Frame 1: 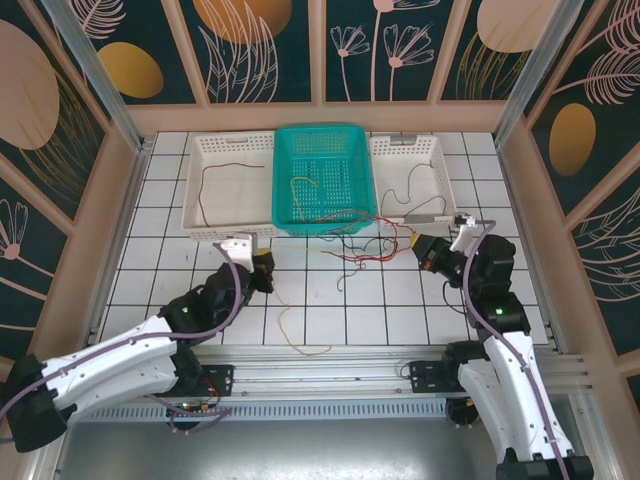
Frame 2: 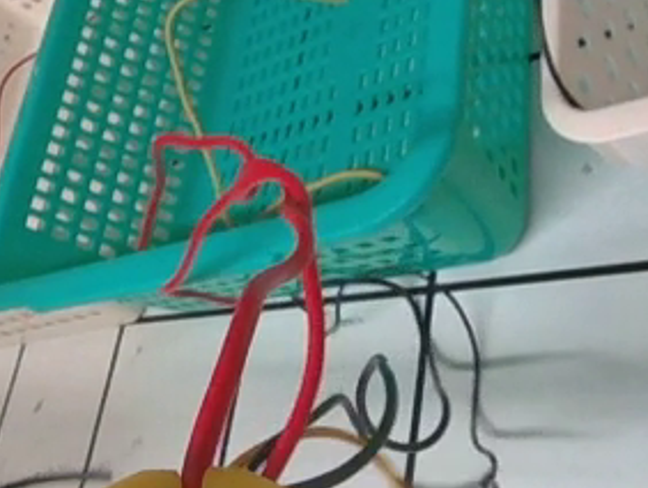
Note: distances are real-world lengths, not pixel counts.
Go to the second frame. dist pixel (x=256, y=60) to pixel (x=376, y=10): 8 centimeters
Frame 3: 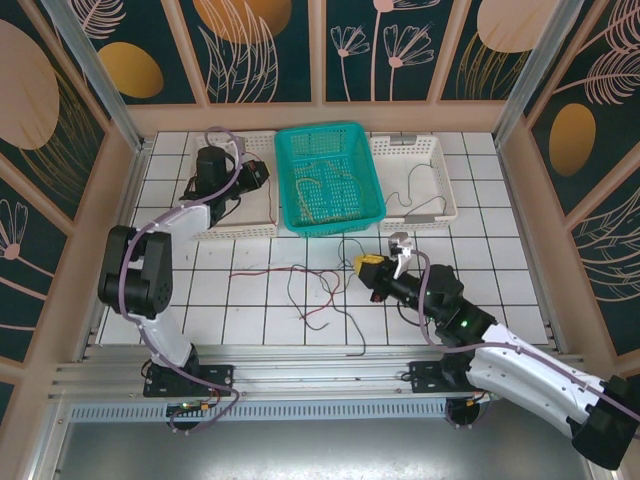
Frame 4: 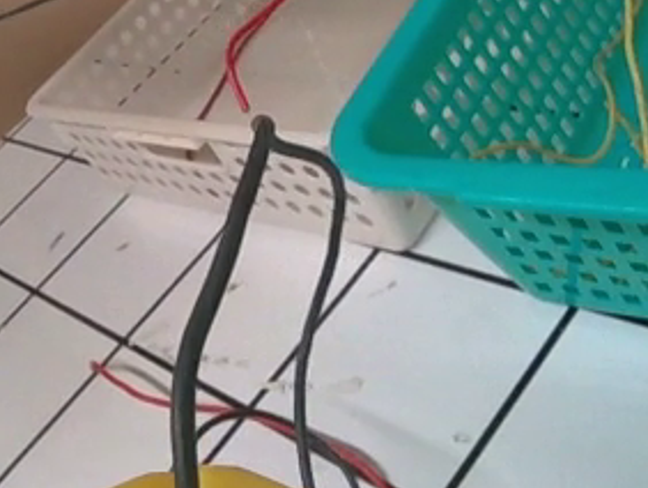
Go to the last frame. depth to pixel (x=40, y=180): 63 centimeters
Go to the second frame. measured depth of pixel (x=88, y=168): 46 centimeters
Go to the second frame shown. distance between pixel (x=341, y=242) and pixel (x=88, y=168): 23 centimeters
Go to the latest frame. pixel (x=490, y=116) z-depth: 37 centimeters
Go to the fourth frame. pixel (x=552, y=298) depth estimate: 36 centimeters
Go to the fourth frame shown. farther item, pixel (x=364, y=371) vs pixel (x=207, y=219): pixel (x=207, y=219)
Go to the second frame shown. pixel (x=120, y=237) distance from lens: 46 centimeters
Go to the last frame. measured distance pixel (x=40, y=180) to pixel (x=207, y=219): 19 centimeters
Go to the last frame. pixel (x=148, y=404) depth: 43 centimeters
